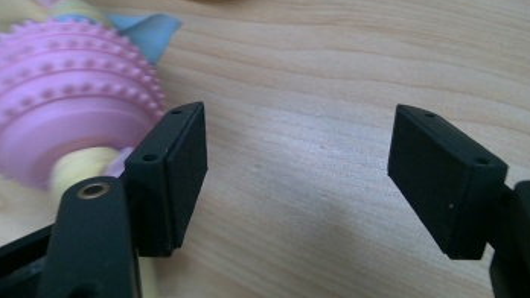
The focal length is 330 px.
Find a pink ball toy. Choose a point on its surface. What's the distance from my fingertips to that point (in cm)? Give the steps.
Where the fingertips would meet: at (298, 134), depth ~ 11.2 cm
Pink ball toy: at (64, 96), depth ~ 8.9 cm
Forward = object depth - fingertip depth = 8.9 - 11.2 = -2.3 cm
Right of the fingertips ~ -6.5 cm
Down from the fingertips ~ -1.2 cm
Total distance = sqrt(forward**2 + right**2 + down**2) = sqrt((-2.3)**2 + (-6.5)**2 + (-1.2)**2) = 7.0 cm
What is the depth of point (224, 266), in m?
0.117
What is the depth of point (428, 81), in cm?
15.6
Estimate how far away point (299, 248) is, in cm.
12.1
